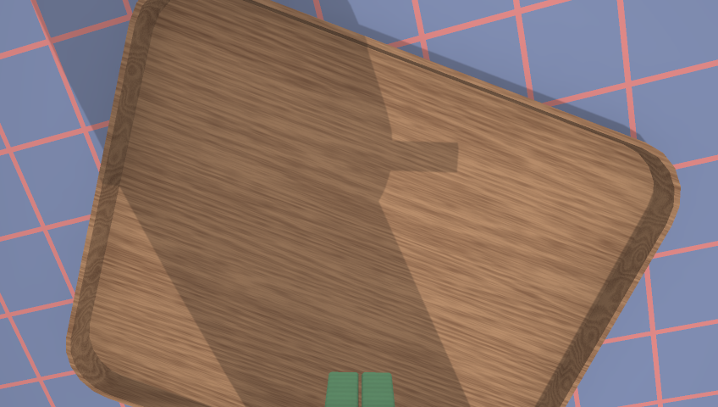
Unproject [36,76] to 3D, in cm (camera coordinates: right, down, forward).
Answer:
(-15.5, -6.1, 20.1)

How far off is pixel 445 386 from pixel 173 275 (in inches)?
6.16

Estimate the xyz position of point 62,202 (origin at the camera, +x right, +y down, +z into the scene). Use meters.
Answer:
(-0.153, -0.001, 0.216)

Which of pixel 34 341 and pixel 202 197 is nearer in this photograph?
pixel 202 197

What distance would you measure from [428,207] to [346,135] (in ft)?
0.171

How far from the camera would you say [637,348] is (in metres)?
0.217

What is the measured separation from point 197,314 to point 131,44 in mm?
135

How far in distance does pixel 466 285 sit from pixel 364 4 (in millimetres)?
142

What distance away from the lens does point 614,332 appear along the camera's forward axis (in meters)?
0.216

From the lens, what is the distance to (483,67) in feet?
0.617

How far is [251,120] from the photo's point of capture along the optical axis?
19.7cm

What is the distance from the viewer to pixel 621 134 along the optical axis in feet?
0.575

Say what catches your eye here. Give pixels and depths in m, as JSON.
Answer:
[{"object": "tray", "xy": [347, 222], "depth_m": 0.206}]

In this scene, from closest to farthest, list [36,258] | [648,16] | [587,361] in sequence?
[648,16]
[587,361]
[36,258]

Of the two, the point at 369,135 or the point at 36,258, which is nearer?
the point at 369,135

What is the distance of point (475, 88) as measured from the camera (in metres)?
0.188

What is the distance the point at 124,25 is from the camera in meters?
0.193

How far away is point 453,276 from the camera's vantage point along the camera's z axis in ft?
0.689
